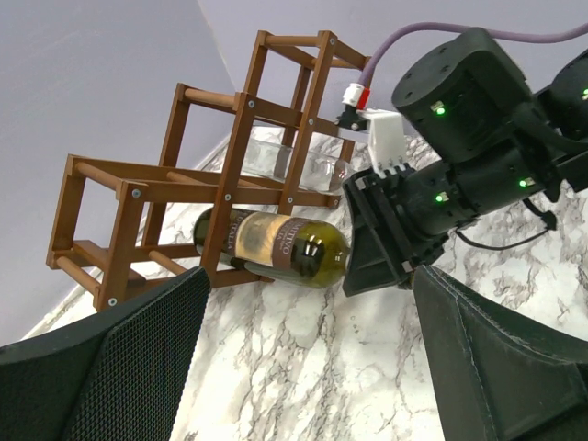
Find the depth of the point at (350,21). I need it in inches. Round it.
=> roughly 26 inches
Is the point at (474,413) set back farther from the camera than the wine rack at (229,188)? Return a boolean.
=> false
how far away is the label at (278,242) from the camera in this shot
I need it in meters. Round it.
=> roughly 0.42 meters
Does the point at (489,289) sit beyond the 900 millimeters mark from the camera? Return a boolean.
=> false
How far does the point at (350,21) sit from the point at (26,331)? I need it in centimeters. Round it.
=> roughly 70 centimeters
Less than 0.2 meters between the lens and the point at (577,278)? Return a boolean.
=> false
